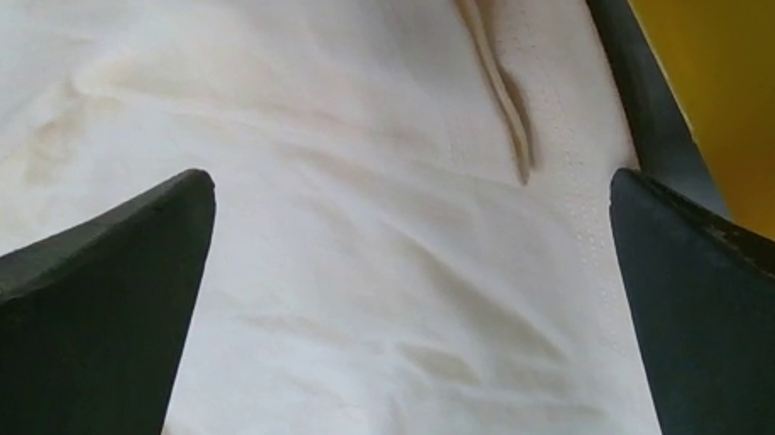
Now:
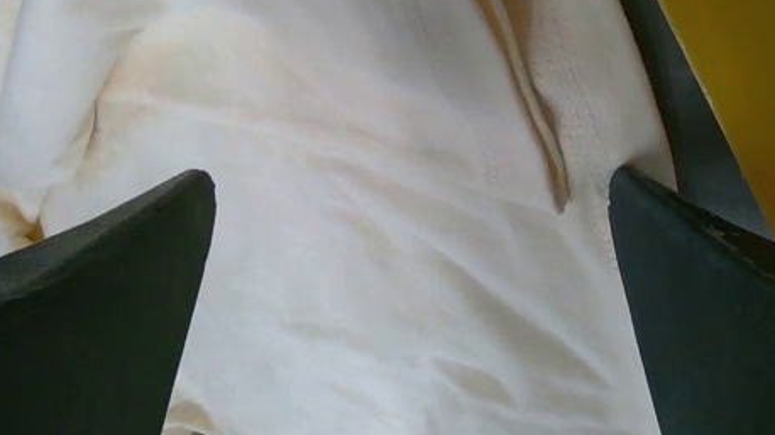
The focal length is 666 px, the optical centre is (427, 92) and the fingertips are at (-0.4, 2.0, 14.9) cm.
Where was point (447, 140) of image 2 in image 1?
[414, 120]
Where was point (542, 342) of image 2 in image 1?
[505, 321]
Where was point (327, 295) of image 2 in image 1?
[291, 285]
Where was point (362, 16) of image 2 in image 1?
out of view
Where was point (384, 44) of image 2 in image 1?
[354, 27]
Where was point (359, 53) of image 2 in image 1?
[327, 38]
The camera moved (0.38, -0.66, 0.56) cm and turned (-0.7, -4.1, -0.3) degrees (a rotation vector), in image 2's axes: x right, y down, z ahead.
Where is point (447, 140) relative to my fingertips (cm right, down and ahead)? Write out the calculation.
In image 1: (414, 120)
Lens distortion: small
With the camera's turn undone = (414, 120) rotated by (0.7, 4.1, 0.3) degrees = (462, 112)
Disparity in y = 112 − 140 = -28 px
Pixels from centre = 112 − 92 = 20 px
Depth = (focal length × move down − pixels from centre × move ahead) ÷ disparity = (666 × (-0.66) − 20 × 0.56) ÷ (-28) = (-439.56 − 11.2) ÷ (-28) = -450.76 ÷ (-28) = 16.1 cm
Right of the camera = (x − centre x) × depth ÷ focal length = (447 − 427) × 16.1 ÷ 666 = 0.5 cm
Down from the camera = (y − centre y) × depth ÷ focal length = (140 − 92) × 16.1 ÷ 666 = 1.2 cm
Offset = (right, down, depth) − fingertips = (0.5, 1.2, 16.1) − (-0.4, 2.0, 14.9) = (0.9, -0.8, 1.2) cm
Would the fingertips close on that exact spot? maybe
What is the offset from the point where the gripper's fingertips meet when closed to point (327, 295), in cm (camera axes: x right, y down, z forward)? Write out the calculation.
In image 1: (291, 285)
Lens distortion: small
With the camera's turn undone = (291, 285) rotated by (0.7, 4.1, 0.3) degrees = (339, 273)
Disparity in y = 273 − 295 = -22 px
Pixels from centre = 273 − 92 = 181 px
Depth = (focal length × move down − pixels from centre × move ahead) ÷ disparity = (666 × (-0.66) − 181 × 0.56) ÷ (-22) = (-439.56 − 101.36) ÷ (-22) = -540.92 ÷ (-22) = 24.6 cm
Right of the camera = (x − centre x) × depth ÷ focal length = (327 − 427) × 24.6 ÷ 666 = -3.7 cm
Down from the camera = (y − centre y) × depth ÷ focal length = (295 − 92) × 24.6 ÷ 666 = 7.5 cm
Offset = (right, down, depth) − fingertips = (-3.7, 7.5, 24.6) − (-0.4, 2.0, 14.9) = (-3.3, 5.5, 9.7) cm
Would the fingertips close on that exact spot? no
